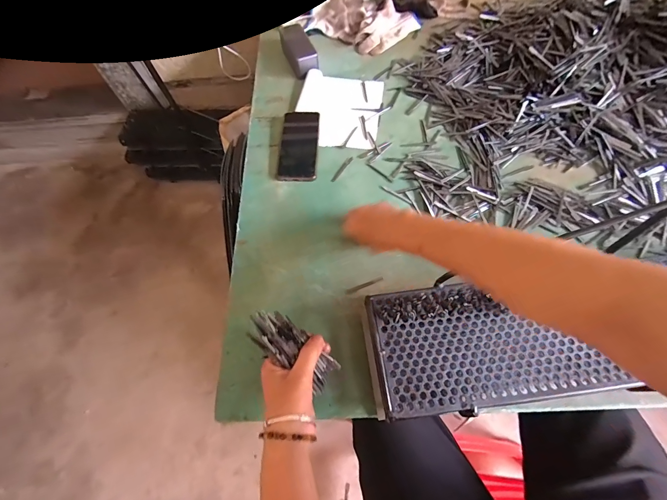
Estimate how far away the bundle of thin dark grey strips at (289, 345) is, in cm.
37.3
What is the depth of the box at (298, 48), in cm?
72.5
